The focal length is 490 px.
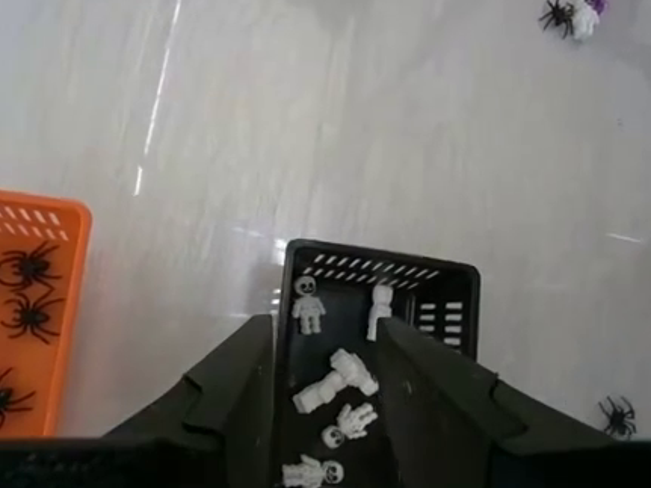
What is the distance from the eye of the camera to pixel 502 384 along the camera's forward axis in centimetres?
7.6

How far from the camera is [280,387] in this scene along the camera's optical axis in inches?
11.30

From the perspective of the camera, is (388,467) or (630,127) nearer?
(388,467)

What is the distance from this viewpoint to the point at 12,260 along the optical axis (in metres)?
0.257

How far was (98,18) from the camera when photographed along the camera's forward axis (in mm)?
299

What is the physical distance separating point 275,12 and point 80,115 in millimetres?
148

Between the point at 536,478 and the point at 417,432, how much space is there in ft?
0.103

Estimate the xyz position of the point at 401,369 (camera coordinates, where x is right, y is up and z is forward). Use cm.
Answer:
(1.3, -2.2, 8.9)

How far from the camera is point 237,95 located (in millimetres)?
317

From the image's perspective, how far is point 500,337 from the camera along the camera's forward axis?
34.3 cm

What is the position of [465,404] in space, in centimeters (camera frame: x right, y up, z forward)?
(1.9, -2.2, 6.8)

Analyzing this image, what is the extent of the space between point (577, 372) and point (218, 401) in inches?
13.93

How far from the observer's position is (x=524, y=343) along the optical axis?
0.348 meters

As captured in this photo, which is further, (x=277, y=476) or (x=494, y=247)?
(x=494, y=247)

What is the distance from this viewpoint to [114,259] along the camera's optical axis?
27.9cm

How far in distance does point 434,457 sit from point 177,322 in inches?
9.17

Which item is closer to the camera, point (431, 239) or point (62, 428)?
point (62, 428)

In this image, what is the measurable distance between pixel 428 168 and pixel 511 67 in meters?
0.111

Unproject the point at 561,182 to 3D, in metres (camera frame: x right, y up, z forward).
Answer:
(0.173, 0.046, 0.378)

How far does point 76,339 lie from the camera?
26.6 centimetres

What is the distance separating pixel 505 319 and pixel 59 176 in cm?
30.3
